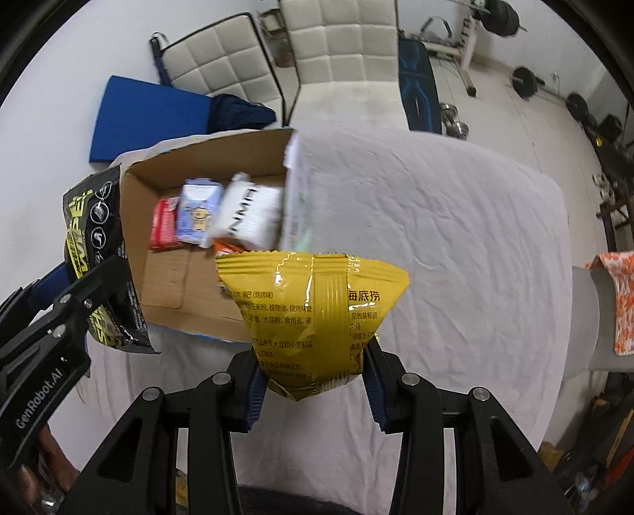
Operator: How far from the camera would you say the spot at x=459, y=355 is?
Robot: 27.8 cm
Operator: In the actual world, the spot at x=352, y=299 is how far from the crinkled yellow foil snack bag at x=313, y=313?
Robot: 1.4 cm
Operator: Does the spot at x=518, y=298 appear deeper in the image than the spot at x=352, y=299? Yes or no?
Robot: yes
Operator: Range to the crinkled yellow foil snack bag at x=313, y=313?
Robot: 8.3 cm
Operator: I'm trying to figure out if the spot at x=264, y=382 or the spot at x=377, y=119 is closer to the camera. Which?
Robot: the spot at x=264, y=382
Operator: How far off is the spot at x=459, y=125 from whoever took this picture?
Robot: 95.0 cm
